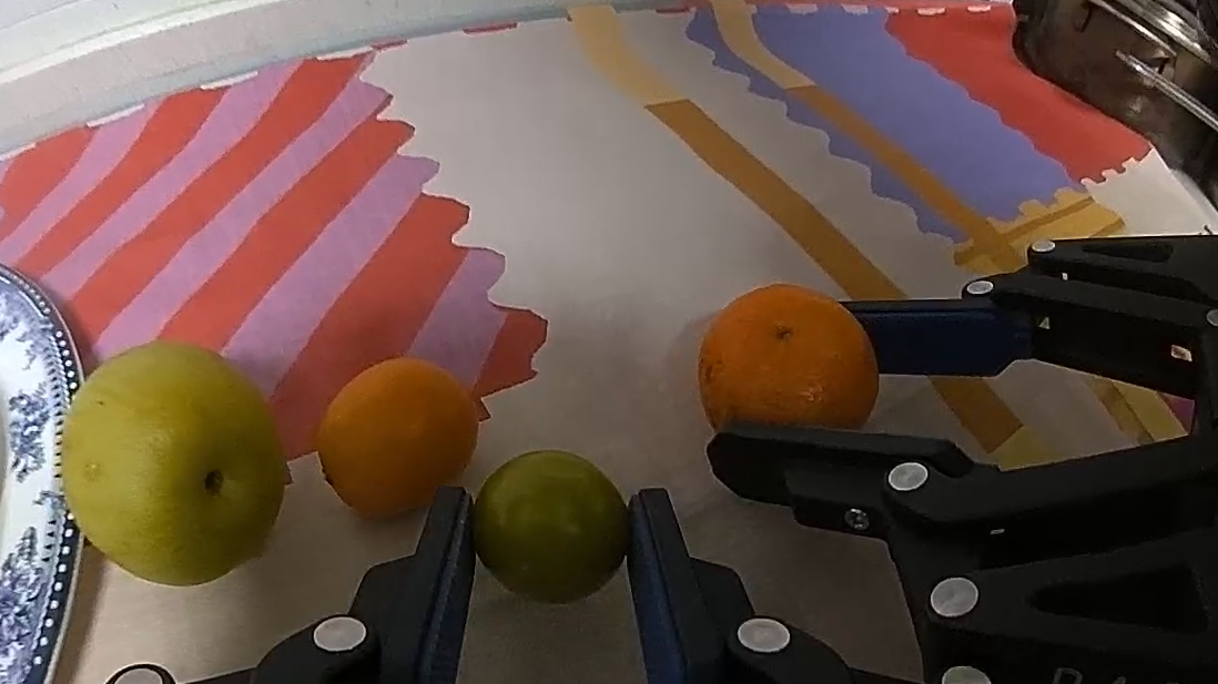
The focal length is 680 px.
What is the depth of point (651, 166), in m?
0.246
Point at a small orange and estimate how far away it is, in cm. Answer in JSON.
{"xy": [401, 430], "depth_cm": 13.4}
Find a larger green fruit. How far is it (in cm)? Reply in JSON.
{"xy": [172, 460], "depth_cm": 10.6}
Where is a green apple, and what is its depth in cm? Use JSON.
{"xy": [548, 520], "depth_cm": 10.5}
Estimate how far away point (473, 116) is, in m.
0.257
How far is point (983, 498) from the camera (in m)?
0.088
